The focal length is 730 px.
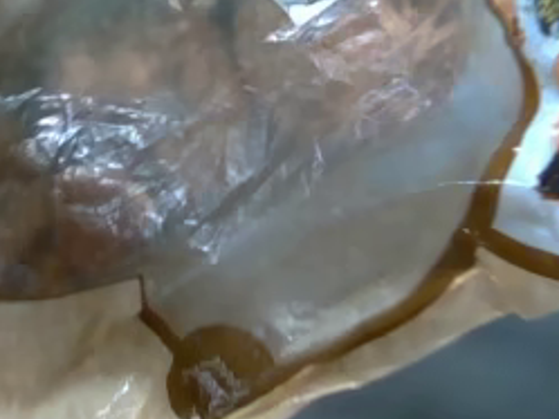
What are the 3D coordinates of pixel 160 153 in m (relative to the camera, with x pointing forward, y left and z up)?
(0.150, 0.025, 0.012)

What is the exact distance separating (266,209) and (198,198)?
0.046 feet

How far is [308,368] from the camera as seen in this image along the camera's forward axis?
0.151 metres

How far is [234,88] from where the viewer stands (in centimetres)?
15.1

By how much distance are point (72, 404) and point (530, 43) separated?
0.116 m

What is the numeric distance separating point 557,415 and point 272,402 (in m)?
0.078

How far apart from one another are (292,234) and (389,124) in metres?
0.029

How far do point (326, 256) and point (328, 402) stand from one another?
2.24 inches

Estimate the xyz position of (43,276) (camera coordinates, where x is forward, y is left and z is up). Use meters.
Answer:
(0.149, 0.050, -0.014)

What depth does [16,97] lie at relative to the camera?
0.487 ft

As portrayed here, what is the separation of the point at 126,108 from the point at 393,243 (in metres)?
0.061

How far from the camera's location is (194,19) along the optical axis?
0.150 metres

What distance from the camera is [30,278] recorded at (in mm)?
148

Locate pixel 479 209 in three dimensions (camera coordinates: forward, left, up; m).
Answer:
(0.157, -0.039, 0.000)

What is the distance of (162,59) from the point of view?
0.150 m

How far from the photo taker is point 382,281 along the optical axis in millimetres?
152

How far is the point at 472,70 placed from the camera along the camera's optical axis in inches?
6.06

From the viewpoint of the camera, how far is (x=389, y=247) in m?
0.154
